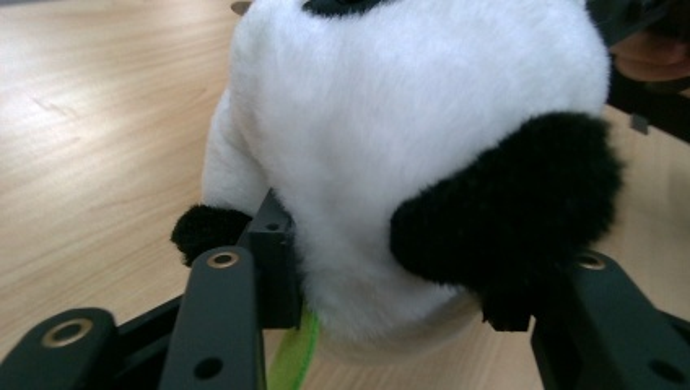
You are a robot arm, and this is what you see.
[request] Could you estimate how far the surface at (689, 213) is from the camera? Reply in plain English.
[reply] Close to 324 millimeters.
[request] Could you estimate how far the surface at (166, 109) is from the camera? Reply in plain English.
[reply] Close to 257 millimeters.
[request] Could you estimate how far the surface at (95, 21) is from the camera? Reply in plain English.
[reply] Close to 315 millimeters.
[request] Could you estimate how far the surface at (611, 290) is from the camera? Reply in plain English.
[reply] Close to 61 millimeters.
[request] Could you estimate how far the surface at (230, 303) is from the camera? Reply in plain English.
[reply] Close to 62 millimeters.
